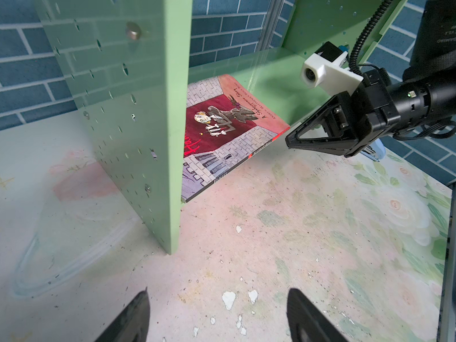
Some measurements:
**Question:** Determine the left-right offset of the red-and-grey book at (x=226, y=133) from the fingertips. (Unit: cm)
**Answer:** Looks like 1.4 centimeters right.

**Question:** Determine the axial distance between the fingertips and the red-and-grey book at (x=226, y=133). (Unit: cm)
**Answer:** Something like 18.2 centimeters.

